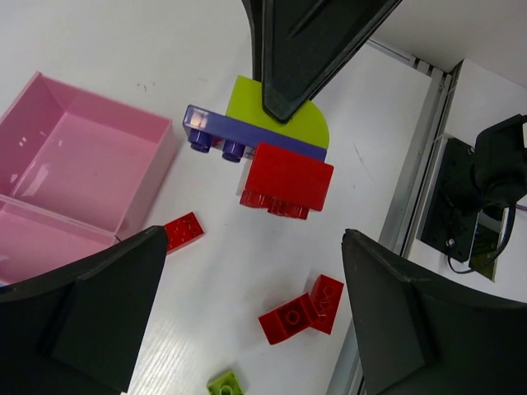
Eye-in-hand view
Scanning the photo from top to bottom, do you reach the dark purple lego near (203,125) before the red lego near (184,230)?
Yes.
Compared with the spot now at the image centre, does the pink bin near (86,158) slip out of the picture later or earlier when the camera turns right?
Earlier.
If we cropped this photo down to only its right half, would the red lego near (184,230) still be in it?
No.
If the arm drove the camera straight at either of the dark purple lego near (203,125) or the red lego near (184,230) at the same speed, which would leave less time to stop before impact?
The dark purple lego.
